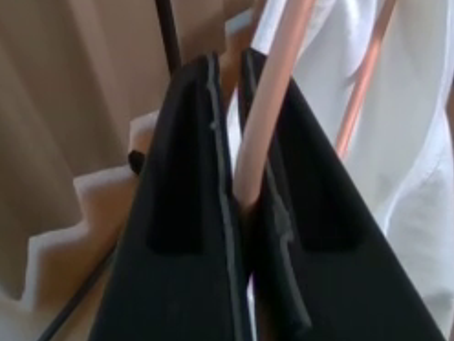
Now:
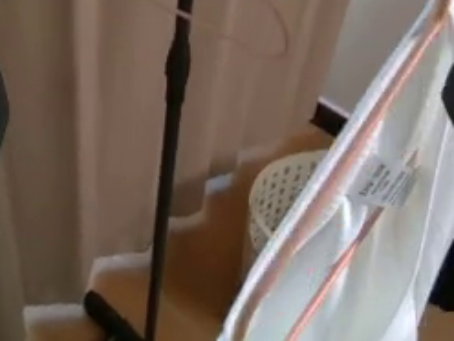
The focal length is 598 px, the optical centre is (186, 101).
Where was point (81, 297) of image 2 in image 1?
[125, 159]
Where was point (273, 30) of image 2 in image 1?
out of view
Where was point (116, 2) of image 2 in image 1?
out of view
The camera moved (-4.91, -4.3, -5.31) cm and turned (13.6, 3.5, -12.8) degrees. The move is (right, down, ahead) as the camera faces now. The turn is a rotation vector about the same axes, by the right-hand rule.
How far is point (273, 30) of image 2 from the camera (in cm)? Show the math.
Same point in image 1: out of view, so can't triangulate
Estimated depth ≈ 133.3 cm
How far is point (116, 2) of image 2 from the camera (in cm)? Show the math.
Same point in image 1: out of view, so can't triangulate
Estimated depth ≈ 96.9 cm
